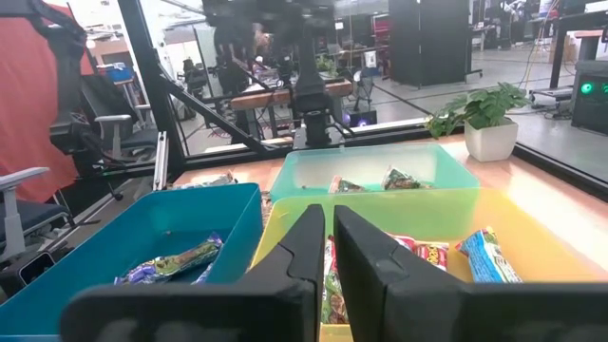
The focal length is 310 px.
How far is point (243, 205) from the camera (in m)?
0.447
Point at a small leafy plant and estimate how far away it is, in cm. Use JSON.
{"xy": [480, 107], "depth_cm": 52.1}
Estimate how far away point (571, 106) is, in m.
2.718
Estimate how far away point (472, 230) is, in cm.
35.4
